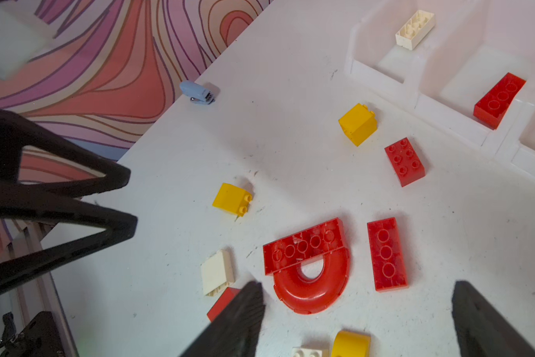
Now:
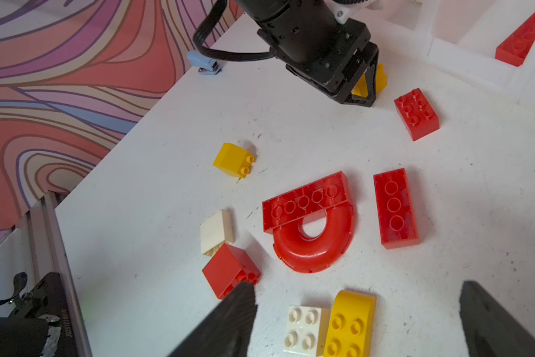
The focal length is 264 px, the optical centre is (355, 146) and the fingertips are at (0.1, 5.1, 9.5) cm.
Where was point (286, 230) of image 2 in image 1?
[286, 273]
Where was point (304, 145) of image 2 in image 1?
[300, 185]
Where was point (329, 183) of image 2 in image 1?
[326, 229]
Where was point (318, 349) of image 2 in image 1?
out of view
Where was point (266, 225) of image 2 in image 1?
[267, 269]
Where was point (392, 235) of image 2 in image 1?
[385, 281]
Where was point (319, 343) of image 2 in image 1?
out of view
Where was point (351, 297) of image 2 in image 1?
[349, 338]
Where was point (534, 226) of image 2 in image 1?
[505, 272]
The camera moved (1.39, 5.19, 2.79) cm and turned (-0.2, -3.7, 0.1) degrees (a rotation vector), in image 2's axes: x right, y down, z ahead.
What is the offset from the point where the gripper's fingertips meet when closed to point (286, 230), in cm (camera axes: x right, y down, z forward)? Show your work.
In image 1: (286, 273)
Lens distortion: small, but non-square pixels can throw off triangulation
Depth: about 27.8 cm
Right of the camera: about -7.3 cm
Down from the camera: about 8.3 cm
From the fingertips = (right, down, depth) - fingertips = (-7.3, 8.3, 27.8) - (0.1, 5.1, 9.5) = (-7.4, 3.2, 18.3) cm
Would closing now pinch that exact spot? no
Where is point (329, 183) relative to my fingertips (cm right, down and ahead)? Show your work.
In image 1: (326, 229)
Lens distortion: small, but non-square pixels can throw off triangulation
Depth: about 28.4 cm
Right of the camera: about -2.8 cm
Down from the camera: about 3.8 cm
From the fingertips = (right, down, depth) - fingertips = (-2.8, 3.8, 28.4) - (0.1, 5.1, 9.5) = (-2.9, -1.3, 18.9) cm
Would closing now pinch that exact spot? no
